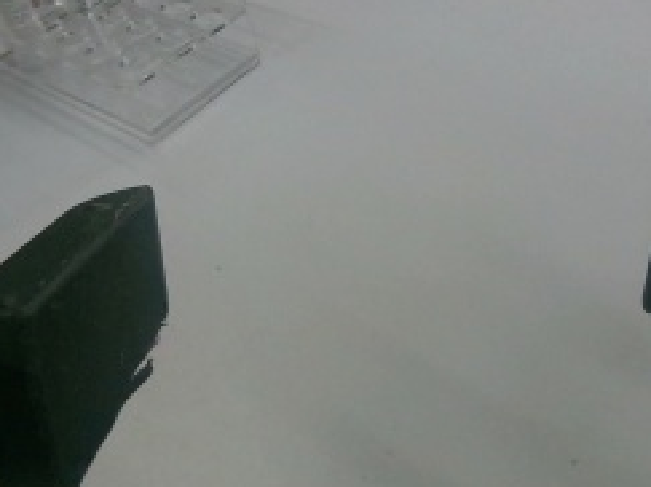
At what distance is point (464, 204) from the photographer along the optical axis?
23.5 cm

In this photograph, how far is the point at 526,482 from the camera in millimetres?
165

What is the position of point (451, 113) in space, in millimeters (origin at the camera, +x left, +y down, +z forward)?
(-60, -62, 273)

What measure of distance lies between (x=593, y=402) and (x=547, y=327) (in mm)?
28

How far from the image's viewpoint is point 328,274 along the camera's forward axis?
222mm

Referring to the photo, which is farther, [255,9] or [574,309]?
[255,9]

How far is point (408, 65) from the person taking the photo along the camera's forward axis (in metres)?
0.303

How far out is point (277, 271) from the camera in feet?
0.746

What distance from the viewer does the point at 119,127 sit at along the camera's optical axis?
303mm

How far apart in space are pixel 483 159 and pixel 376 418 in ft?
0.411

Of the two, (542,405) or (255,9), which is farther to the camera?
(255,9)

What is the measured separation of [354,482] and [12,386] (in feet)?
0.412

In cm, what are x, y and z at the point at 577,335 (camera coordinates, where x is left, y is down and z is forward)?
(-8.4, 3.1, 19.1)

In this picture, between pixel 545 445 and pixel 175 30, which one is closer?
pixel 545 445

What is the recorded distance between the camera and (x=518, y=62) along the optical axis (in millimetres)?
291

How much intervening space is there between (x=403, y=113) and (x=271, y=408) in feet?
0.506

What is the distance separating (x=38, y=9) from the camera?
27.5cm

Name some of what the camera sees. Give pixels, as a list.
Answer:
- clear rack (105,20)
